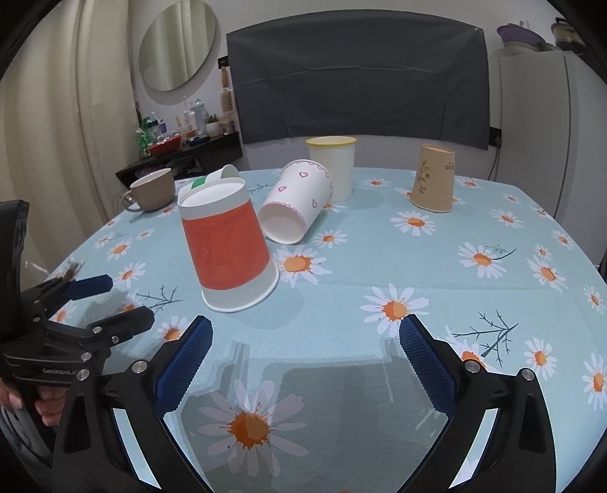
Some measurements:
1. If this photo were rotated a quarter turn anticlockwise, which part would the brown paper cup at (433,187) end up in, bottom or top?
top
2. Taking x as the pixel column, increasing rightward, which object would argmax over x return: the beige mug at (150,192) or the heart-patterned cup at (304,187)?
the heart-patterned cup
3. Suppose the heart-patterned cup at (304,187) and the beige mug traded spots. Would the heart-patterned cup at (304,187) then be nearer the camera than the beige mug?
no
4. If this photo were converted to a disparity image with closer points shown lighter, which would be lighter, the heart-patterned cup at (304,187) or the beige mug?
the heart-patterned cup
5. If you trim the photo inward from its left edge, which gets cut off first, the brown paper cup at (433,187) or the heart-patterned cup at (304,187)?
the heart-patterned cup
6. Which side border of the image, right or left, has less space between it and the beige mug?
left
